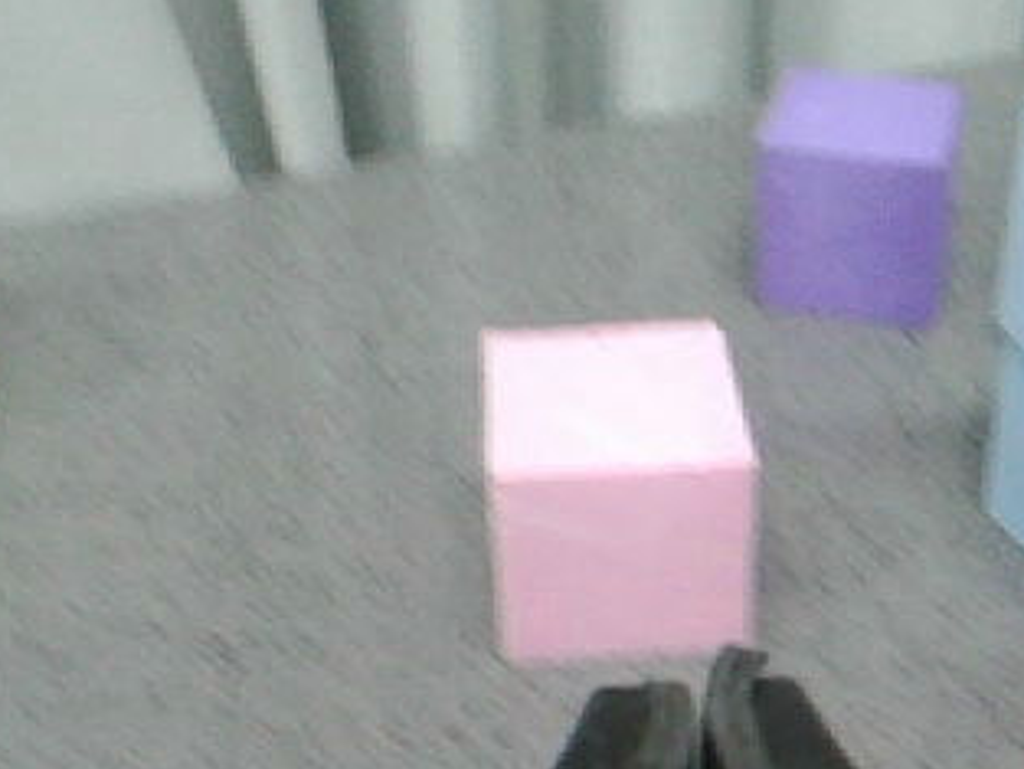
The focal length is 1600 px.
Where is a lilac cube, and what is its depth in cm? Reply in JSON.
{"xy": [855, 145], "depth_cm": 50.6}
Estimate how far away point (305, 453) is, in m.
0.47
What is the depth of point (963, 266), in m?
0.56
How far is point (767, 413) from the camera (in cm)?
49.2
